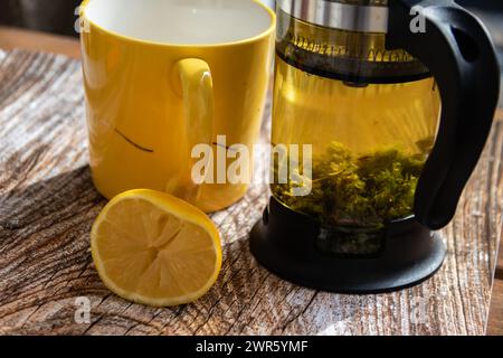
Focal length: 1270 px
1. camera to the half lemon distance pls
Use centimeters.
59.8
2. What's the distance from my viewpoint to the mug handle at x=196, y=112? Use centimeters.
60.4
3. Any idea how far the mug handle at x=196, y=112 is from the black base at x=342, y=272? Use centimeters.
10.4
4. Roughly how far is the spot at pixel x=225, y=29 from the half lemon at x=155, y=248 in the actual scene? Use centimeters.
14.4
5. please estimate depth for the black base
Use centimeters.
61.0
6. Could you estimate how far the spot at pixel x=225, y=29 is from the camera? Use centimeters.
68.3
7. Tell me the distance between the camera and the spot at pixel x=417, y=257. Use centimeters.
62.5
